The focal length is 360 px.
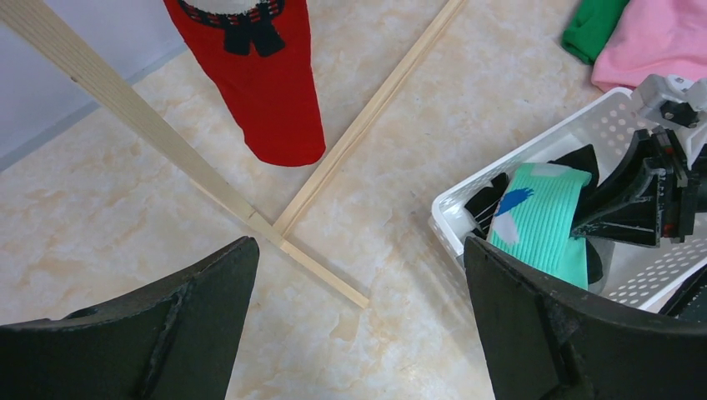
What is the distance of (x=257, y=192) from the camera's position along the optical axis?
47.8cm

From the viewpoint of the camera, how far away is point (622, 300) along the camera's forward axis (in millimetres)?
389

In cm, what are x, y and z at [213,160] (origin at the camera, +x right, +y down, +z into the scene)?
(-20.0, -5.4, 49.1)

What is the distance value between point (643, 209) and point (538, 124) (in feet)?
0.676

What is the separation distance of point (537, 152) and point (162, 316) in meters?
0.508

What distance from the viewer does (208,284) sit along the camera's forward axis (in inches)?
3.98

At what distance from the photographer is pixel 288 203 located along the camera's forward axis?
47.4 centimetres

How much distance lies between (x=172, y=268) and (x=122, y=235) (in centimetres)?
8.3

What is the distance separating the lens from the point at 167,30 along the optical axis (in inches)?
20.83

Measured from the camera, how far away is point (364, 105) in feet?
1.695

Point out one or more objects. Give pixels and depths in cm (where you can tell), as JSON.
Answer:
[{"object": "red sock", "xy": [268, 83]}, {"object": "rack", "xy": [126, 117], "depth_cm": 14.3}]

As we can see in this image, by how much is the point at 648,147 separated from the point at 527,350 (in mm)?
346

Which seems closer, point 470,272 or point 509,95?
point 470,272

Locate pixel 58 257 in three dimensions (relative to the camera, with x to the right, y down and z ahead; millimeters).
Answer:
(-381, 72, 451)

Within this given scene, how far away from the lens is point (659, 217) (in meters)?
0.333

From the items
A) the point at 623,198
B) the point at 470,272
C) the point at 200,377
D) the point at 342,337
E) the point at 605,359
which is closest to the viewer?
the point at 605,359

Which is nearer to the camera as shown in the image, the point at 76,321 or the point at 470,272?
the point at 76,321

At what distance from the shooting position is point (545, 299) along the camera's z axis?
0.085 metres
